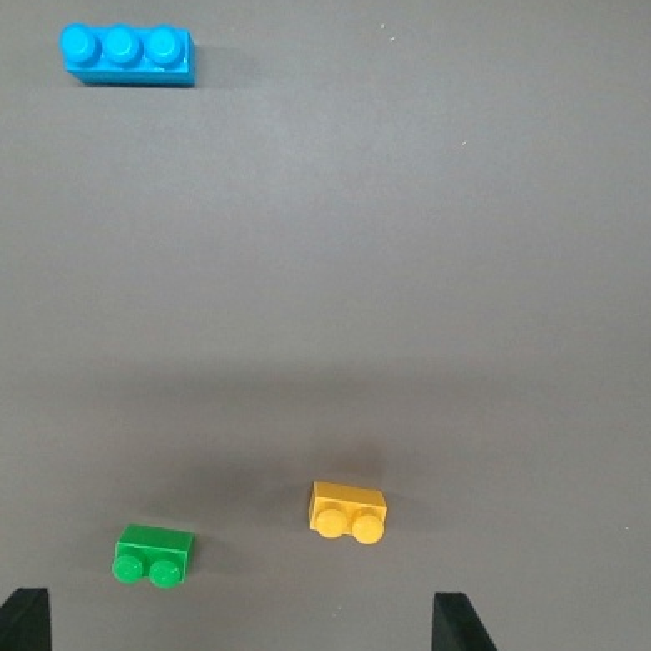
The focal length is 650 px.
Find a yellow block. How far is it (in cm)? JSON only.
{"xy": [348, 509], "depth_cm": 55.6}
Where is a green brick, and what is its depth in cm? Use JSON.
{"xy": [154, 556], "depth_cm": 56.0}
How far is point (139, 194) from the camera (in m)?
0.54
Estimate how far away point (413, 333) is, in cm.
56.2
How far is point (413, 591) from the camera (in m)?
0.61
